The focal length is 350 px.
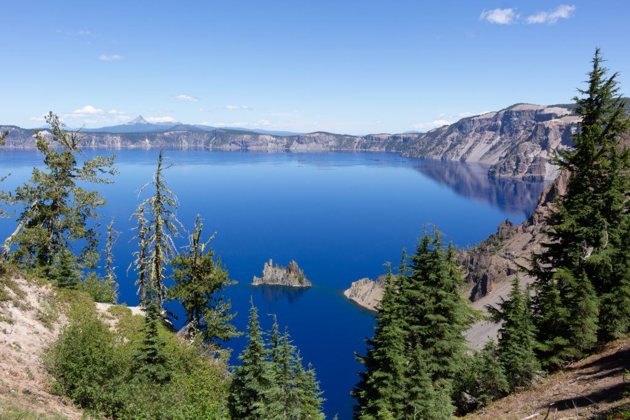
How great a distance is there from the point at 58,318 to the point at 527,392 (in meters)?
29.7

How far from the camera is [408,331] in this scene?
74.2 ft

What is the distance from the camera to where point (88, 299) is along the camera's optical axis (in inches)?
1025

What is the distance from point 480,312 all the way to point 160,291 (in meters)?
24.2

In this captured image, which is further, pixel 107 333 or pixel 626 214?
pixel 626 214

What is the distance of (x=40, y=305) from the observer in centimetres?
2294

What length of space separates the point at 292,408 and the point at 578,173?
25493mm

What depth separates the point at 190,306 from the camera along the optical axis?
27031 mm

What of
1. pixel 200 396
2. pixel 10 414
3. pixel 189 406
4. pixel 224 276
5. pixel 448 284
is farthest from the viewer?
pixel 224 276

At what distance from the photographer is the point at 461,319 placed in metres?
23.3

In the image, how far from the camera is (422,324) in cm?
2330

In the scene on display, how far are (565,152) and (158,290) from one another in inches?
1258

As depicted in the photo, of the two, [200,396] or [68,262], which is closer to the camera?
[200,396]

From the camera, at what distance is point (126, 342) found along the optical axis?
2173 centimetres

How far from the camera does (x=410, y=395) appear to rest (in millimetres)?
20297

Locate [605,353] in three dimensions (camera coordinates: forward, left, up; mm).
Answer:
(22406, -18378, -9043)

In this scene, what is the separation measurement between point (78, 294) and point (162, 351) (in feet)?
39.8

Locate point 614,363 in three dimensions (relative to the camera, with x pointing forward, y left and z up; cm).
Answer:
(2011, -1698, -871)

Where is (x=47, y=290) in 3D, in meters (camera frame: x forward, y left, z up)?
(24.53, 18.55, -5.56)

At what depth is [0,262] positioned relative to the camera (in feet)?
75.9

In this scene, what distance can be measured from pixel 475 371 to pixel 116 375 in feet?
72.0

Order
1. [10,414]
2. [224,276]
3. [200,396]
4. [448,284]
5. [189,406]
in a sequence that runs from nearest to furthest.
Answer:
[10,414] < [189,406] < [200,396] < [448,284] < [224,276]

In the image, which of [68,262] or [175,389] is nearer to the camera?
[175,389]
